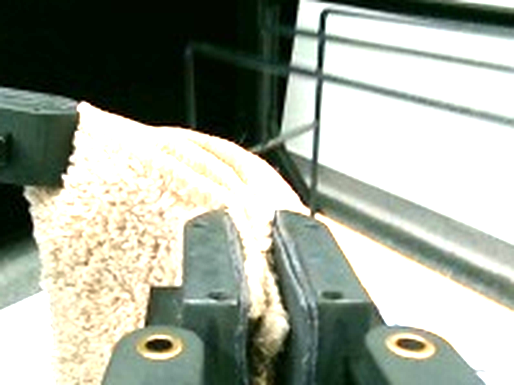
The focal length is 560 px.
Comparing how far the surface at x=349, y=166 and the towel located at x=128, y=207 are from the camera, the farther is the surface at x=349, y=166.
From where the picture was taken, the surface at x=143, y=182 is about thirteen centimetres away.
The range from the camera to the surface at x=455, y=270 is one hundred fifty-three centimetres.
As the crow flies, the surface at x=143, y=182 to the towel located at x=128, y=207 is one centimetre.
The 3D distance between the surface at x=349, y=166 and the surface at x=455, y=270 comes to forty-six centimetres.
